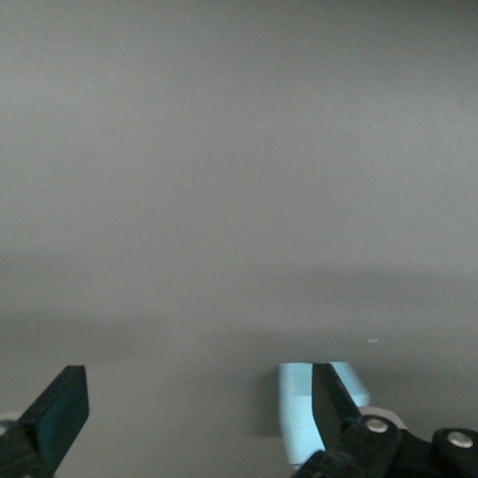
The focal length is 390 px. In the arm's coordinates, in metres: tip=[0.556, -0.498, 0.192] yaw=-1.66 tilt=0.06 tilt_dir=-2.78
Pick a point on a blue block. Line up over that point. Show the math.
Blue block: pixel (301, 410)
Where the gripper would land: (208, 281)
Offset right in the picture ≈ 0.077 m
Offset up in the picture ≈ -0.106 m
Picture right, in the arm's axes = (cos(yaw), sin(yaw)) = (cos(-1.66), sin(-1.66)) = (-0.089, -0.996)
Picture up, in the arm's axes = (-sin(yaw), cos(yaw)) = (0.996, -0.089)
Move = offset right · picture right + offset up · picture up = 0.077 · (-0.089, -0.996) + (-0.106) · (0.996, -0.089) = (-0.112, -0.067) m
Goal = tip + move = (0.556, -0.498) + (-0.112, -0.067) = (0.444, -0.565) m
Length of the move = √((-0.112)² + (-0.067)²) = 0.131 m
Lined up to begin with (within 0.02 m)? 0.131 ≥ 0.02, so no
